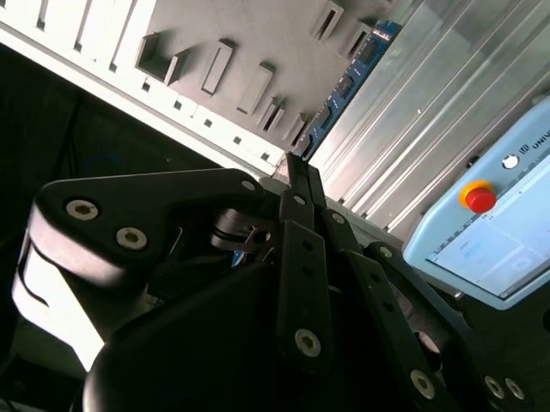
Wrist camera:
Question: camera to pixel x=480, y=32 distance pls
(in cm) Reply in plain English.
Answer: From the viewpoint of this photo, pixel x=480, y=32 is 34.2 cm away.

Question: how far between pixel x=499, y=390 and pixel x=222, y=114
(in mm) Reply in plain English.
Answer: Measured in 3D, the distance from pixel x=499, y=390 to pixel x=222, y=114 is 362 mm.

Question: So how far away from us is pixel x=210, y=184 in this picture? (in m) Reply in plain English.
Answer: Relative to the camera, pixel x=210, y=184 sits at a depth of 0.106 m.

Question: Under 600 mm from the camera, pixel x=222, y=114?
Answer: yes

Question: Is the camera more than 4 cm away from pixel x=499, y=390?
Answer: yes

